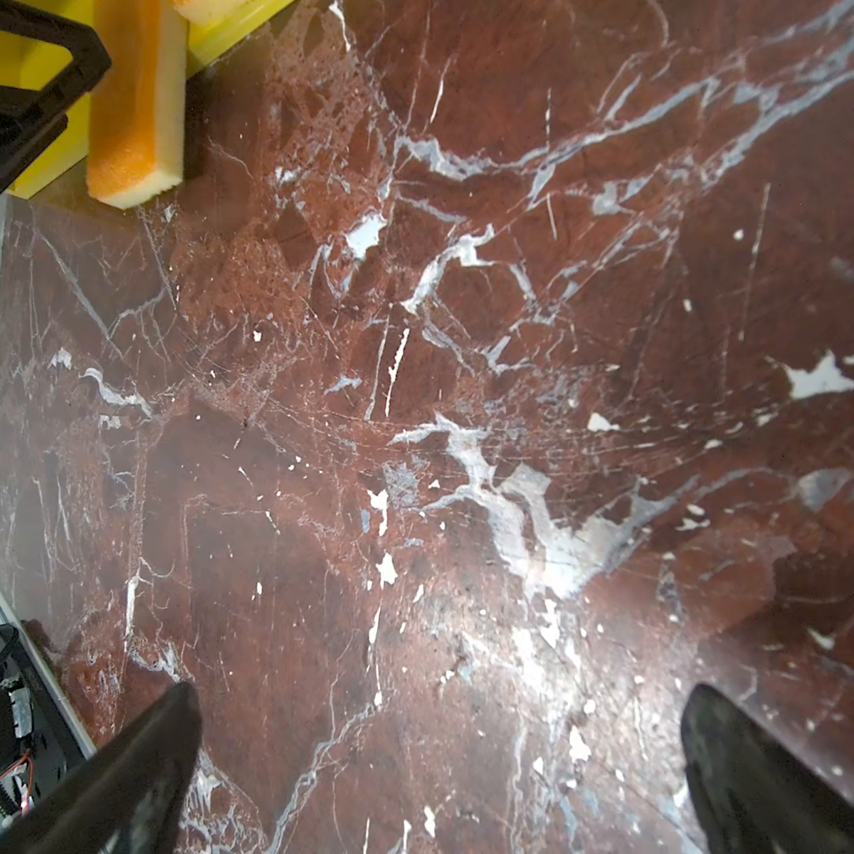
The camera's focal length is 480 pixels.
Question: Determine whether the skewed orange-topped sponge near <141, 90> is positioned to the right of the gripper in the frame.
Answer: Nope

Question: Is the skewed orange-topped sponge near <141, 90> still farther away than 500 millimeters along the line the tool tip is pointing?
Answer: Nope

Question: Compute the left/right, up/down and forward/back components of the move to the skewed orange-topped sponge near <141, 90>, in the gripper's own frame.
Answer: Left by 146 millimeters, up by 122 millimeters, forward by 233 millimeters

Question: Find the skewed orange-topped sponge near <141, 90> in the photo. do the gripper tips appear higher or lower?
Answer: Lower

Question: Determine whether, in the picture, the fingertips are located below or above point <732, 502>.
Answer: Below

